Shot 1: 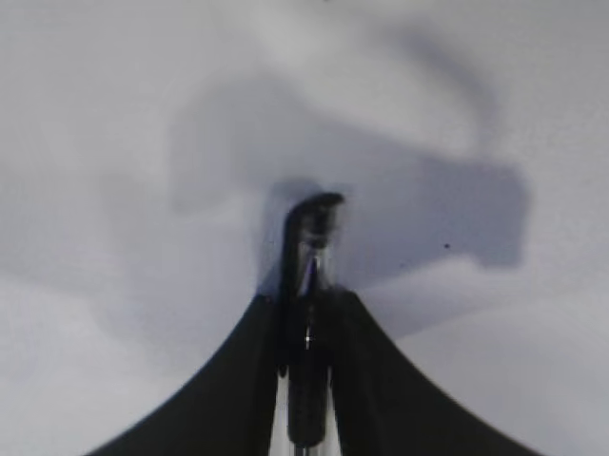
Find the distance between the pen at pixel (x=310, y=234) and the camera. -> 11.0cm
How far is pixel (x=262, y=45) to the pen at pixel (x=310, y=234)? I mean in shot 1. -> 4.3cm
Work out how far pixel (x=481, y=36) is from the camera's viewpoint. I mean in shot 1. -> 9.7cm
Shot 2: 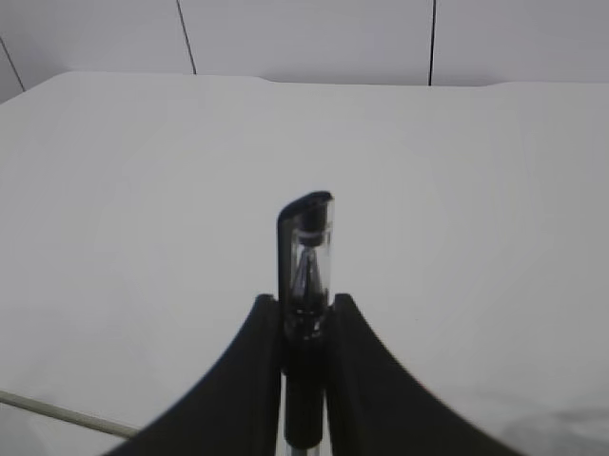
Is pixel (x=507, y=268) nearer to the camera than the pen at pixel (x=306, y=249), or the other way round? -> The pen at pixel (x=306, y=249)
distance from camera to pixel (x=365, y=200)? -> 46.4cm
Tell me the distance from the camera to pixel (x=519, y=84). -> 64.2cm
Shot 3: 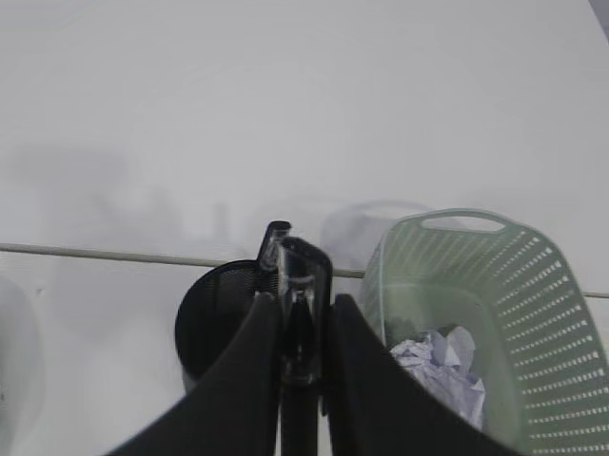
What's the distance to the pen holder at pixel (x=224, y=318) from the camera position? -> 36.4cm
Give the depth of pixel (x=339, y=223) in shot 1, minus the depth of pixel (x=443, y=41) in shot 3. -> -49.2cm
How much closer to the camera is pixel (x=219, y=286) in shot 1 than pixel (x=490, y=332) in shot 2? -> 20.5cm
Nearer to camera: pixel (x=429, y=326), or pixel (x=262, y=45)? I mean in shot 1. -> Pixel (x=262, y=45)
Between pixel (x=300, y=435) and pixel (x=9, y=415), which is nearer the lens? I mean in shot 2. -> Pixel (x=300, y=435)
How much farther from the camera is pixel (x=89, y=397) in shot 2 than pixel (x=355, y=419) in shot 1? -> 23.2cm
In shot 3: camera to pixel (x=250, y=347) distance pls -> 9.0cm
